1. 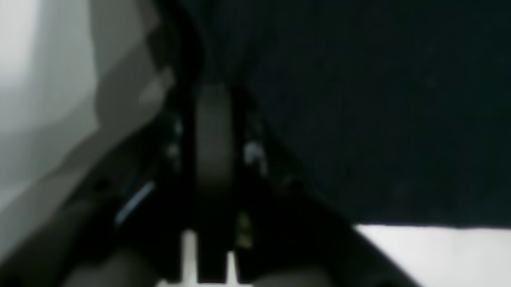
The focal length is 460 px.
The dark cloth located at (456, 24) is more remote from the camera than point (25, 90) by 3.9 cm.
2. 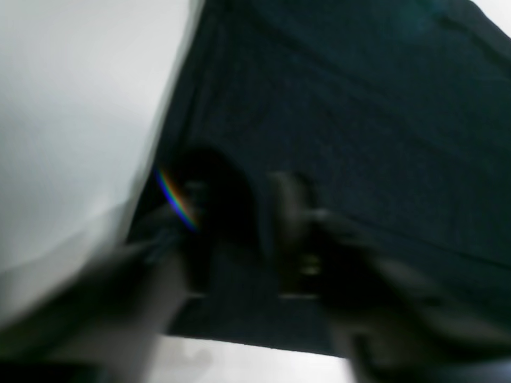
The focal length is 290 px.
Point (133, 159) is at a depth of 14.9 cm.
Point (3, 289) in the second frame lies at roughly 12.3 cm from the camera.
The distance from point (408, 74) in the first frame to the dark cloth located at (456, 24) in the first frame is 2.4 cm.
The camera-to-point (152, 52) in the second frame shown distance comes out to 16.1 cm.
